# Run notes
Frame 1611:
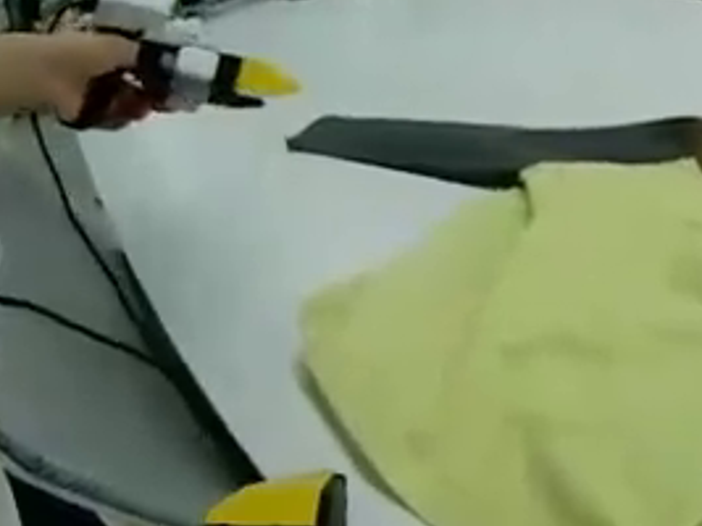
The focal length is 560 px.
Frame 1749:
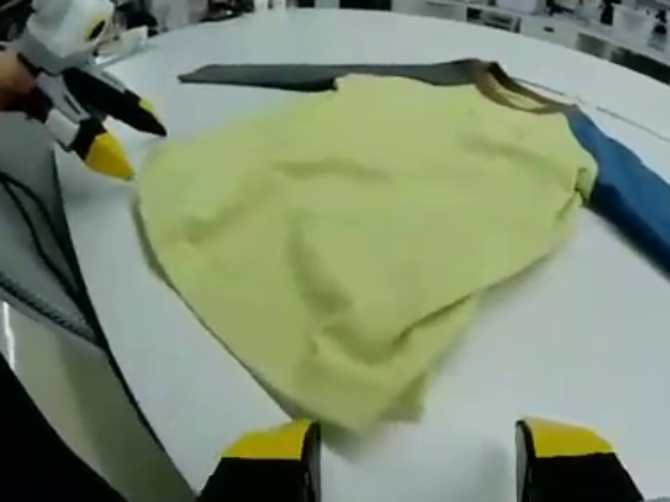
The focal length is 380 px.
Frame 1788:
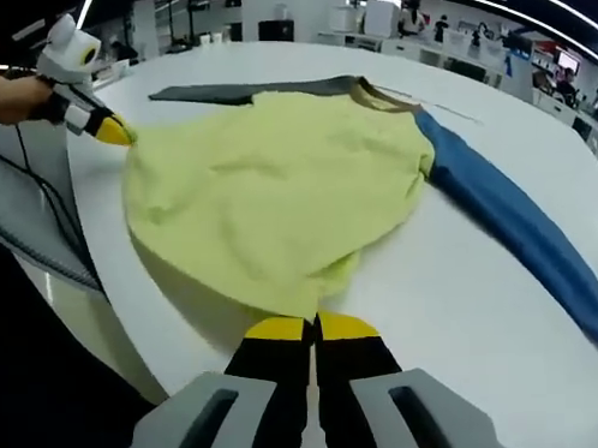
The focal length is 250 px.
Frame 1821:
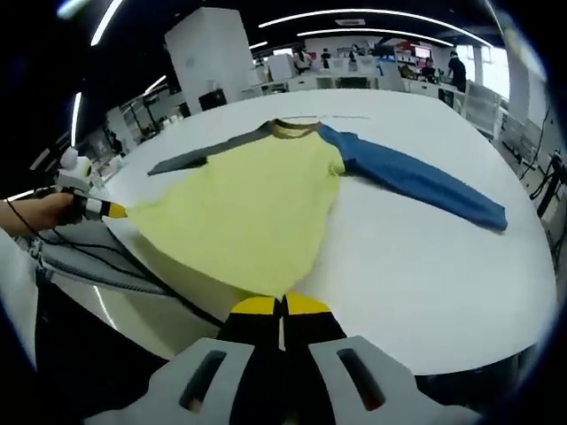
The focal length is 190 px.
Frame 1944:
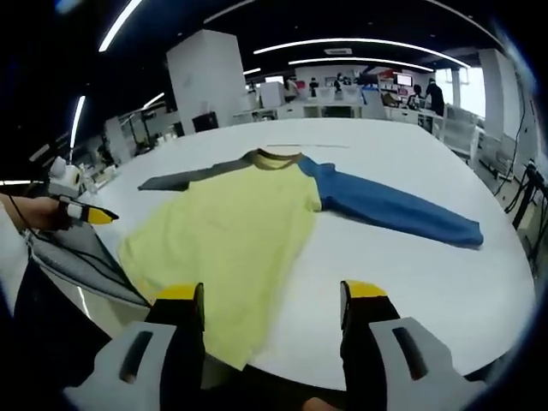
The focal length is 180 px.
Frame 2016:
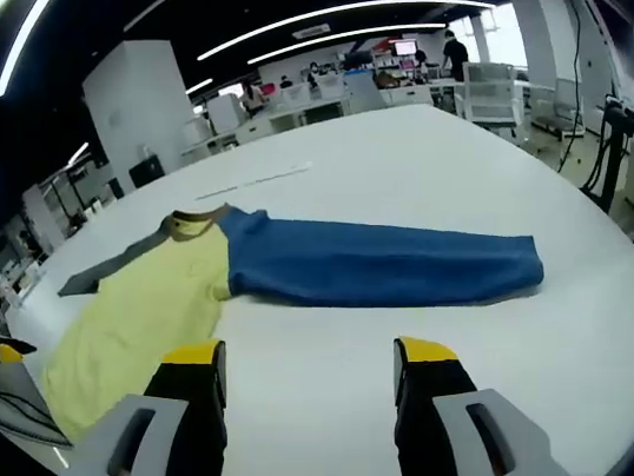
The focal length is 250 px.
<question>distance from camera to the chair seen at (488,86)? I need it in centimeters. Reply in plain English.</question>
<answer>It's 135.3 centimetres away.</answer>
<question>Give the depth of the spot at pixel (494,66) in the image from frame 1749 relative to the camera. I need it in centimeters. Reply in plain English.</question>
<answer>Somewhere near 40.6 centimetres.</answer>
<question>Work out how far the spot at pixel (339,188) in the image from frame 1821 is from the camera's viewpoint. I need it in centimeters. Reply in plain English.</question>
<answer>That's 25.4 centimetres.</answer>
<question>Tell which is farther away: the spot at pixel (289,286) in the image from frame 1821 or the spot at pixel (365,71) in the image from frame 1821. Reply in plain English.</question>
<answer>The spot at pixel (365,71) in the image from frame 1821, I'd say.</answer>
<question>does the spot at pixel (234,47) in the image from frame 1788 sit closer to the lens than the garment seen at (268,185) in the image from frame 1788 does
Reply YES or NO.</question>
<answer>NO</answer>
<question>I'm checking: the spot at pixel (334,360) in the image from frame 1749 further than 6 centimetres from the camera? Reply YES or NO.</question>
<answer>YES</answer>
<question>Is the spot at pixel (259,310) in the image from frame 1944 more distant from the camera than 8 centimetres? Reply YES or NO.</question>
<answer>YES</answer>
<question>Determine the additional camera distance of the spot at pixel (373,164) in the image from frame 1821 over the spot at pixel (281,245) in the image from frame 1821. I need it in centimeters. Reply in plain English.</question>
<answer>7.0 centimetres farther.</answer>
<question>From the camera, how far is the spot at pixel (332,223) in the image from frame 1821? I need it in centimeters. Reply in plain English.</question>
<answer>It's about 21.2 centimetres away.</answer>
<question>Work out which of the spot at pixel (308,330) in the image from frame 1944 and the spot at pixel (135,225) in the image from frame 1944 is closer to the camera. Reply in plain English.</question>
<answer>Going with the spot at pixel (308,330) in the image from frame 1944.</answer>
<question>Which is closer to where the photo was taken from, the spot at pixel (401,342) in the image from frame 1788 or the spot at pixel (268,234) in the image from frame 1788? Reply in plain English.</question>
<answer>The spot at pixel (401,342) in the image from frame 1788 is nearer.</answer>
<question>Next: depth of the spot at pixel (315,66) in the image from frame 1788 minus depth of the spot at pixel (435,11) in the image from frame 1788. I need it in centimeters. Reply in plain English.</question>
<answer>Just about -325.6 centimetres.</answer>
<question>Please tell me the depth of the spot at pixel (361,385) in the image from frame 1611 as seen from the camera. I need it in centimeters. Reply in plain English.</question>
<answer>The camera is 33.0 centimetres from the spot at pixel (361,385) in the image from frame 1611.</answer>
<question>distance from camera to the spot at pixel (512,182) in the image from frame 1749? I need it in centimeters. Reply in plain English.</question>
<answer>It's about 23.2 centimetres away.</answer>
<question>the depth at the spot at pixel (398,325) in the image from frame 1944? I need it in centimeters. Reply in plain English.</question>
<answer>About 5.0 centimetres.</answer>
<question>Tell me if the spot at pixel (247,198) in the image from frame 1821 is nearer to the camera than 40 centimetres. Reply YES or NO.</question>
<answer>YES</answer>
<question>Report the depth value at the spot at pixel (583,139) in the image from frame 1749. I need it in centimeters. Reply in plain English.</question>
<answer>Estimated at 29.0 centimetres.</answer>
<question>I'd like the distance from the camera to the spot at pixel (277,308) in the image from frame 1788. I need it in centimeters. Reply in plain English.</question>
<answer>The spot at pixel (277,308) in the image from frame 1788 sits about 13.5 centimetres away.</answer>
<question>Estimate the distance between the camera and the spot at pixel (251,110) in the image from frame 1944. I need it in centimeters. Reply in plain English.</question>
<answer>I'd say 246.1 centimetres.</answer>
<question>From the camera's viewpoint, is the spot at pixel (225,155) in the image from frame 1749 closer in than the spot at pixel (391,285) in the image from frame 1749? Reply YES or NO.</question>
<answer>NO</answer>
